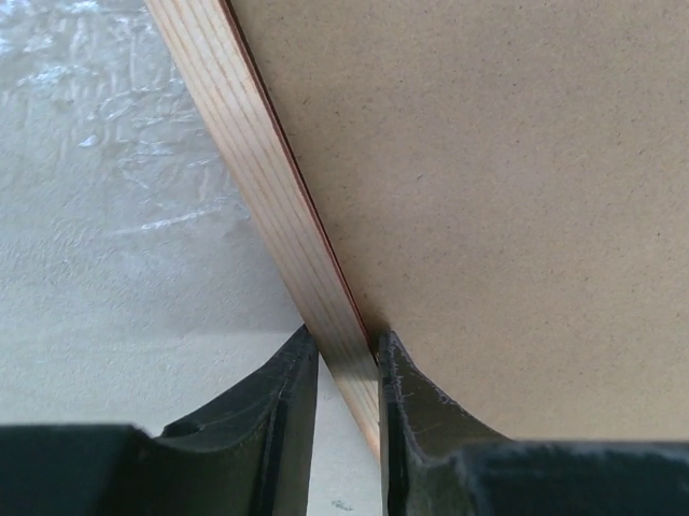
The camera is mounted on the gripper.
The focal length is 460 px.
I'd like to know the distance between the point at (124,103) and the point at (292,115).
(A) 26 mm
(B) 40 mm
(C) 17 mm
B

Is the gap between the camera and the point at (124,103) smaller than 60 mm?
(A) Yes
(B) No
B

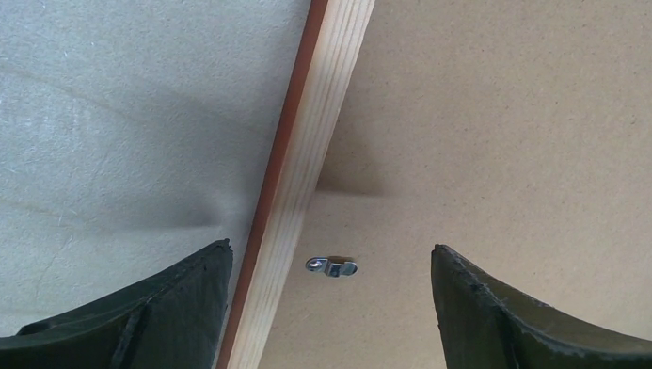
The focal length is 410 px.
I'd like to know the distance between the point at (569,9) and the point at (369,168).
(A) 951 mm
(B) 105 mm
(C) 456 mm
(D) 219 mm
B

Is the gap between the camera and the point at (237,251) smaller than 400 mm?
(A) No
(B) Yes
B

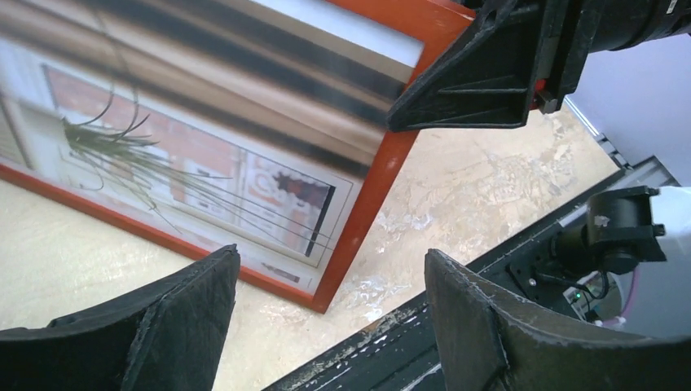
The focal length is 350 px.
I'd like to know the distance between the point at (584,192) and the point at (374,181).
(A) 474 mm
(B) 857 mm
A

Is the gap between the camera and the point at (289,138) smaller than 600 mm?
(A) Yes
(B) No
A

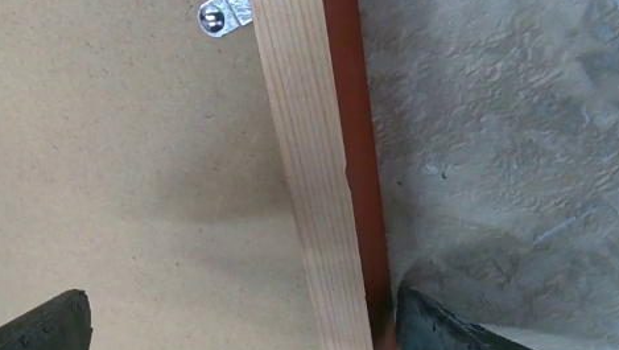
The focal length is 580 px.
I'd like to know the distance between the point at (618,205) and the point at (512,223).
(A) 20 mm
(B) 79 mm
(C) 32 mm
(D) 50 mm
A

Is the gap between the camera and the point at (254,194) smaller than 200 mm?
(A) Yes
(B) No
A

